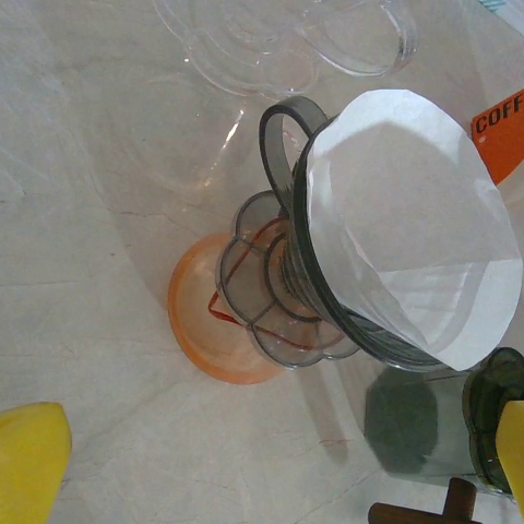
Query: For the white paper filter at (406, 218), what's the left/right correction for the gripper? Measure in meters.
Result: 0.057 meters right
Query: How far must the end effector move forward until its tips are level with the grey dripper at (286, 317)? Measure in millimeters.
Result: 111 millimeters
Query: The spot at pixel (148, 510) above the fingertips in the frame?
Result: no
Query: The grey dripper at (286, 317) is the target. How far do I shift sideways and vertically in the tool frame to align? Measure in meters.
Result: 0.003 meters right and 0.045 meters down
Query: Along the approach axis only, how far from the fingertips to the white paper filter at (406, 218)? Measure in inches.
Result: 4.6 inches
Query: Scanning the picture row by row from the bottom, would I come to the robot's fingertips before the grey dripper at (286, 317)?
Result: yes
